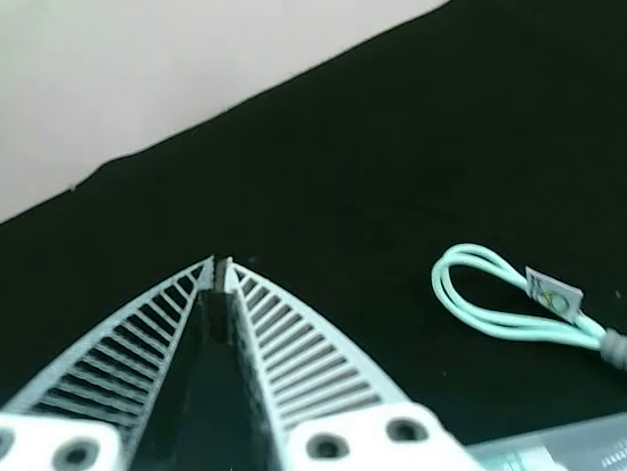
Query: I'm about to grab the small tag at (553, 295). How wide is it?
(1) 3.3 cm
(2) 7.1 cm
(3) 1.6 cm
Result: (3) 1.6 cm
